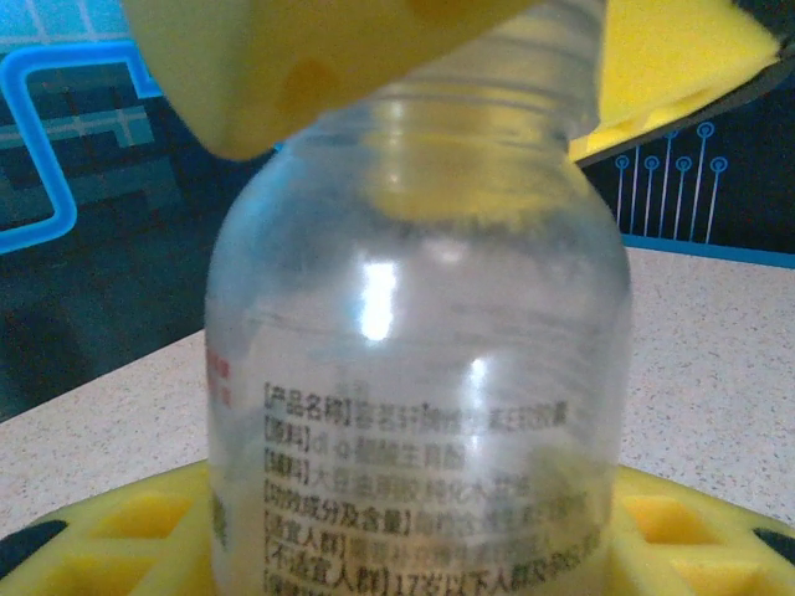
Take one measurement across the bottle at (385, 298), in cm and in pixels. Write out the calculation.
True size ≈ 5.3 cm
Edge pixels: (206, 298), (630, 298)
Apparent size = 630 - 206 = 424 px
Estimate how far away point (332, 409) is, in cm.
4.9
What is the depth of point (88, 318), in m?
0.46
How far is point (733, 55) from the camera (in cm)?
6.6
